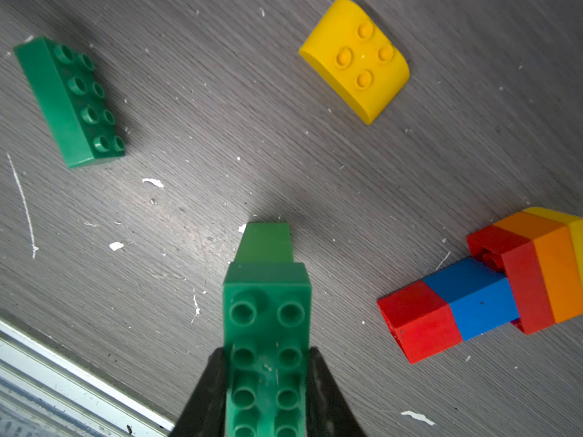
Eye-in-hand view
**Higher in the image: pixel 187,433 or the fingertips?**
the fingertips

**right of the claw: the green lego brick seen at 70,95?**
nope

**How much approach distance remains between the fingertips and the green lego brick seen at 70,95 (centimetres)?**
9.1 cm

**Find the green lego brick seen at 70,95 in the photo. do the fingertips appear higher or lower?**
lower

